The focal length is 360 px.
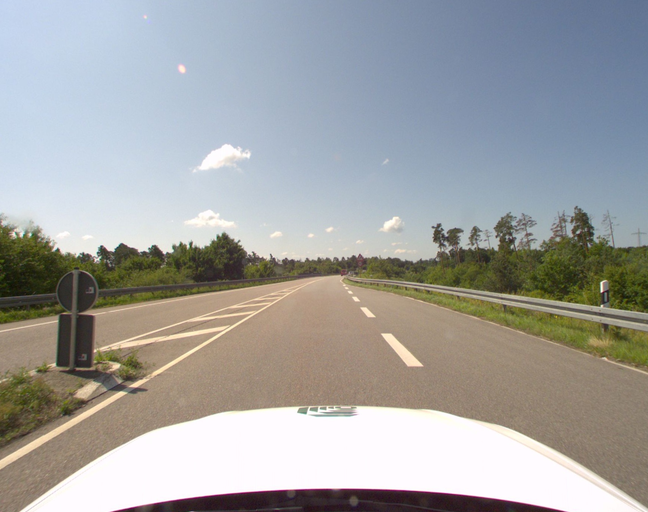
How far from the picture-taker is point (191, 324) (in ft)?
34.2

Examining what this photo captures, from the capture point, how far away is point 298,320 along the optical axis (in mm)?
11090

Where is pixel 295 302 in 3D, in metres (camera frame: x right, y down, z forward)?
(-1.41, 2.21, 17.51)

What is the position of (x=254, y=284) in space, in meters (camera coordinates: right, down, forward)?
(-7.39, 2.98, 38.03)

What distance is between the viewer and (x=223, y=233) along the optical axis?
44204 millimetres

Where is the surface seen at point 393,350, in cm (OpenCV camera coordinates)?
(128, 174, 671)

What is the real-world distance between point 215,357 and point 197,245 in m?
36.1

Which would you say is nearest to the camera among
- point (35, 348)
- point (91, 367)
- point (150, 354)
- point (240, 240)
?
point (91, 367)

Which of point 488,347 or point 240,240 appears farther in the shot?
point 240,240

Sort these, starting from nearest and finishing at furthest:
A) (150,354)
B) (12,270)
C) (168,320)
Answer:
1. (150,354)
2. (168,320)
3. (12,270)

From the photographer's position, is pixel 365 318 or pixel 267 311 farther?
pixel 267 311

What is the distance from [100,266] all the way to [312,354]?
32.0 m

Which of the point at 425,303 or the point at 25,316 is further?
the point at 425,303

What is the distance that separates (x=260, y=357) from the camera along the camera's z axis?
6.22 metres

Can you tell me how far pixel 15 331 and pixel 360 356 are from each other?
9161 mm

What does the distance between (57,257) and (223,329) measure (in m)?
17.0

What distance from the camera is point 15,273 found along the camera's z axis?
1511 cm

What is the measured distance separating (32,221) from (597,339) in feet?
86.6

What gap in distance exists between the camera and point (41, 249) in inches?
698

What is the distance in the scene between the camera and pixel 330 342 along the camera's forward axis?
756 cm

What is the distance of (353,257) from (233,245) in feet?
52.9

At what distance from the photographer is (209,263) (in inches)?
1545

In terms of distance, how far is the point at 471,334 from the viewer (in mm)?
8464
